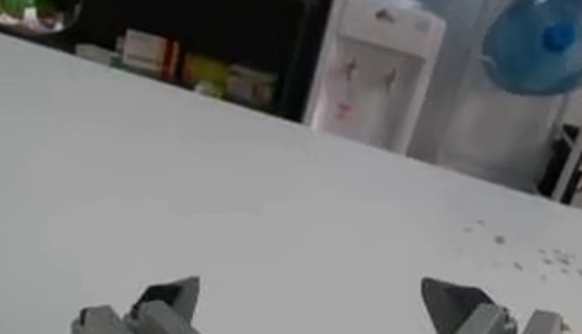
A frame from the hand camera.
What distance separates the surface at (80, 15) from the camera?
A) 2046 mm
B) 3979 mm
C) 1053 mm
A) 2046 mm

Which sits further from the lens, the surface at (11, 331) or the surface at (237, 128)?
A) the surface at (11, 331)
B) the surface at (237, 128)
B) the surface at (237, 128)

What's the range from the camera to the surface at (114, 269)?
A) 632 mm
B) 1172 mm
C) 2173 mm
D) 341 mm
D) 341 mm

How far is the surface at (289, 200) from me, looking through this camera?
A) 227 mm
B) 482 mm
B) 482 mm

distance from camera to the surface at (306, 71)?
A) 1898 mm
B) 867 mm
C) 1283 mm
A) 1898 mm

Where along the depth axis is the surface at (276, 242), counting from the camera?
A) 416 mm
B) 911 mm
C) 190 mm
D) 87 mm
A) 416 mm

